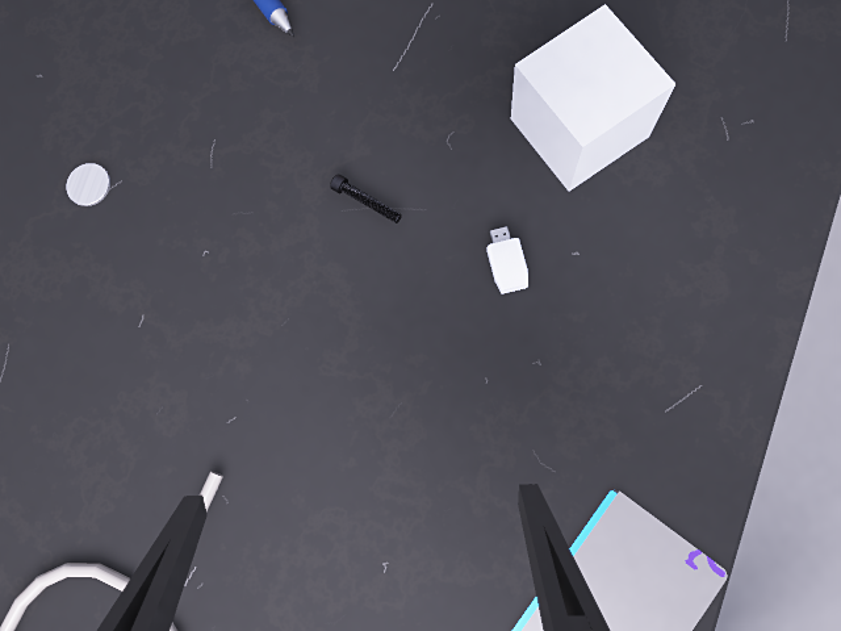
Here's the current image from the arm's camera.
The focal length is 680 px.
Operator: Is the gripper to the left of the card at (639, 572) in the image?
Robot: yep
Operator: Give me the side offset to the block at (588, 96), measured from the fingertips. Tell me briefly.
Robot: Should be 8.0 cm to the right.
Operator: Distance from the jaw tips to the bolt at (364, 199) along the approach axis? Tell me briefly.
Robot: Roughly 20.7 cm ahead of the tips.
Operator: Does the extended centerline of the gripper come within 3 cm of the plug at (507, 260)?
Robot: nope
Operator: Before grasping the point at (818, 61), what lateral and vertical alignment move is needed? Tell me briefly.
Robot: About 19.5 cm to the right and 4.3 cm up.
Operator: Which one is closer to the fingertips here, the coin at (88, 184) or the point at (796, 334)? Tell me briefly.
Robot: It would be the point at (796, 334).
